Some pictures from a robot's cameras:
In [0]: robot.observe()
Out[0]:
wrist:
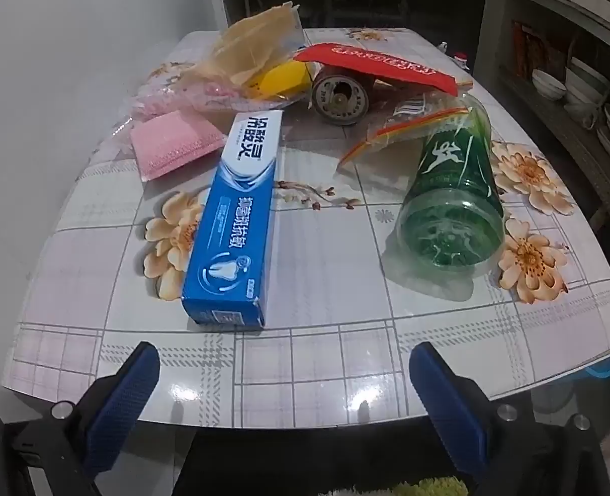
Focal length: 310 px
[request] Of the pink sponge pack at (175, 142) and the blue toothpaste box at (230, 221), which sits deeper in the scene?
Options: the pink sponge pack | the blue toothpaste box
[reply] the pink sponge pack
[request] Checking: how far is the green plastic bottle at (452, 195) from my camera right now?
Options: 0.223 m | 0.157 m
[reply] 0.157 m
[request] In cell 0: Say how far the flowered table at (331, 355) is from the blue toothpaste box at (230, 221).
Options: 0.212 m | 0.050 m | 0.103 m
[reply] 0.103 m
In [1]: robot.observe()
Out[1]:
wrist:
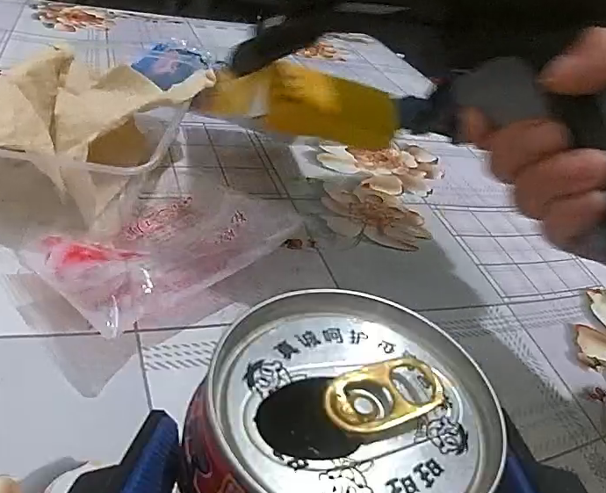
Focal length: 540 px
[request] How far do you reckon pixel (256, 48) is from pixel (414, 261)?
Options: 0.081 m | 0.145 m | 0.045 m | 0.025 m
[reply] 0.145 m
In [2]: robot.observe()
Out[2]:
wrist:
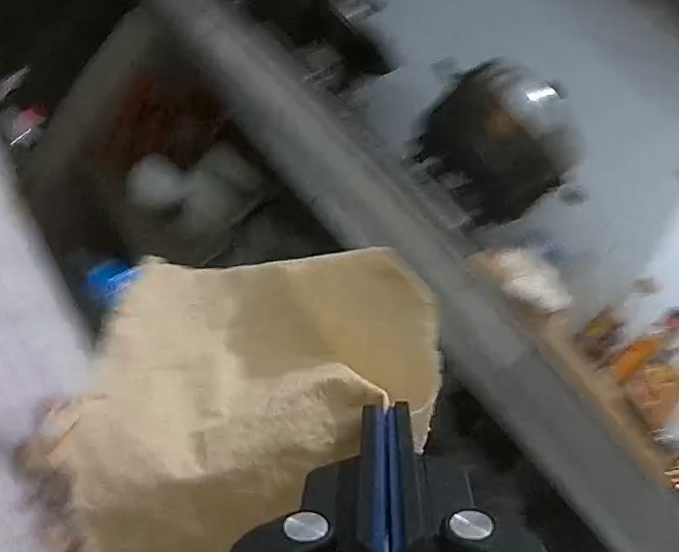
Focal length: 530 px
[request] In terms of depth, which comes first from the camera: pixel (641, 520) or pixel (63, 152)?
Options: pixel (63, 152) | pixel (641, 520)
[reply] pixel (641, 520)
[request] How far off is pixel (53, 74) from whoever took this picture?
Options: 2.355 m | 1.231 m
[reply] 1.231 m
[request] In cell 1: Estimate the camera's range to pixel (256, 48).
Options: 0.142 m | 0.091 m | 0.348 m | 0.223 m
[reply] 0.223 m
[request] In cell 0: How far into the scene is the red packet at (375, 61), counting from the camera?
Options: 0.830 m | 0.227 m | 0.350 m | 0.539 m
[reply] 0.227 m
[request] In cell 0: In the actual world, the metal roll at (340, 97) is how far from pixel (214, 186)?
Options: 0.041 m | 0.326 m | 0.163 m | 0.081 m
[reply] 0.163 m
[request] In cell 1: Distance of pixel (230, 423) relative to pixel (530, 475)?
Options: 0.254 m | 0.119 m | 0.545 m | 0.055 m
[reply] 0.055 m
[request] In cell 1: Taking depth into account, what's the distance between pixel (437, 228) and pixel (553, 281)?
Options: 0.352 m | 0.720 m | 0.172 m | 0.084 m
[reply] 0.084 m
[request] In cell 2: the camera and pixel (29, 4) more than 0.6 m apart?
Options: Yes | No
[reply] Yes
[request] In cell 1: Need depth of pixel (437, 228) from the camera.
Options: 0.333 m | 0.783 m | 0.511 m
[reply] 0.333 m
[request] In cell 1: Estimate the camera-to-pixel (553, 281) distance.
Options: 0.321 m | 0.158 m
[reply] 0.321 m
